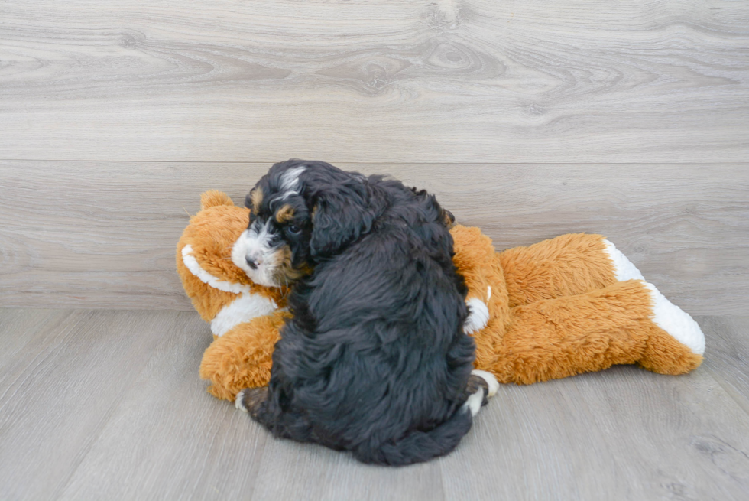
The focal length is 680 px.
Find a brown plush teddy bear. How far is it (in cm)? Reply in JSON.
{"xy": [505, 306], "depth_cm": 71.0}
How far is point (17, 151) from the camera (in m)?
0.784
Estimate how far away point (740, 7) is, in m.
0.745
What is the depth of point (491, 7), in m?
0.737
